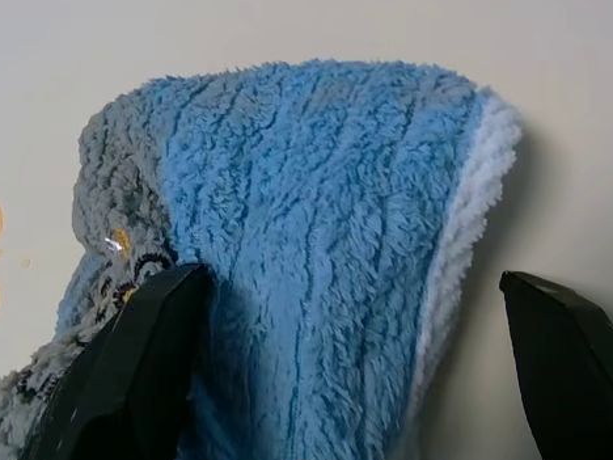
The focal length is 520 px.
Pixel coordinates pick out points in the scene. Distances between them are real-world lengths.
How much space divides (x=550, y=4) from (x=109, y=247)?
14.4 centimetres

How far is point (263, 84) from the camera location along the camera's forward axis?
135mm

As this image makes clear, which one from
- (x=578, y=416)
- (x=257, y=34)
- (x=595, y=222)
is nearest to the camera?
(x=578, y=416)

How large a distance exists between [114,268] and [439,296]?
80 mm

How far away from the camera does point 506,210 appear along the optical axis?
142 mm

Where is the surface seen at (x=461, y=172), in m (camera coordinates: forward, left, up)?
(0.112, -0.034, 0.012)

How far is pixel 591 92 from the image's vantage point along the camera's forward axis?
0.467 feet

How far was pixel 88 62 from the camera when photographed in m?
0.20

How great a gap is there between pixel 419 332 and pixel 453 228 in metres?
0.02

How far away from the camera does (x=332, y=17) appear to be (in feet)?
0.57

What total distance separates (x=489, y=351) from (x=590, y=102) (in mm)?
74

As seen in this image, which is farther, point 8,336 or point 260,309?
point 8,336

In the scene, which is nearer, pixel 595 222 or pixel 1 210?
pixel 595 222

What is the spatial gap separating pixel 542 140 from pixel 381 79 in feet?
0.17

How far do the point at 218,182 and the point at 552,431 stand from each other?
0.09m

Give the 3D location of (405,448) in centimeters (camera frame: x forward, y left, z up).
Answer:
(10.9, -2.1, -4.7)

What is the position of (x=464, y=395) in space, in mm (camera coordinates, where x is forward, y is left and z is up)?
(132, -41, -43)

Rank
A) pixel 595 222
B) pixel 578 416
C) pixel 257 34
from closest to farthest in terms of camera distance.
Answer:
1. pixel 578 416
2. pixel 595 222
3. pixel 257 34

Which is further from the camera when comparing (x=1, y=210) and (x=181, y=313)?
(x=1, y=210)

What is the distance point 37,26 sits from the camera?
0.22m

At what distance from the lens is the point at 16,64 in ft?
0.70

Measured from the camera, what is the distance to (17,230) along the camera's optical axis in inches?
7.47

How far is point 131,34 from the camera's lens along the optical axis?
199mm
